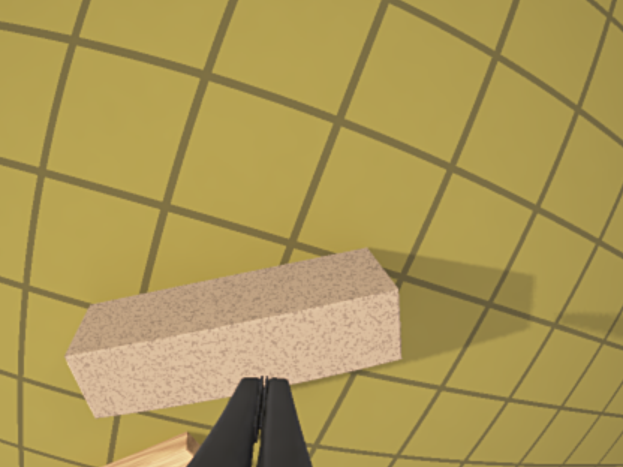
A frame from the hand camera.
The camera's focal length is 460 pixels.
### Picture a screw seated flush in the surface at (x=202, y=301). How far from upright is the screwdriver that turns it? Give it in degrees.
90

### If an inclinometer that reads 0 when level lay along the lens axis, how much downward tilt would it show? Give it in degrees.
68

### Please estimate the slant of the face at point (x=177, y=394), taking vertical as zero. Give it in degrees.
90

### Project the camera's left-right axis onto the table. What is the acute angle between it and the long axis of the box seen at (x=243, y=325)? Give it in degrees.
8

